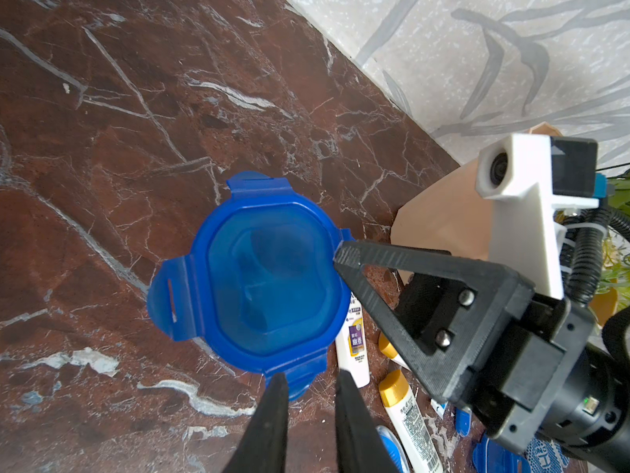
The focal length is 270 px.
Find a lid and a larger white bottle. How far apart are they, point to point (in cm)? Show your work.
Lid: at (393, 388), depth ≈ 31.1 cm
Larger white bottle: at (351, 337), depth ≈ 29.0 cm
Difference in the image plane ≈ 8.3 cm
Depth difference = 31.1 - 29.0 = 2.1 cm
Straight-line distance = √(difference in the image plane² + depth difference²) = √(8.3² + 2.1²) = 8.6 cm
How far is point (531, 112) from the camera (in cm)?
45.6
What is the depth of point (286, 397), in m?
0.084
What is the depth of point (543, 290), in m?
0.131
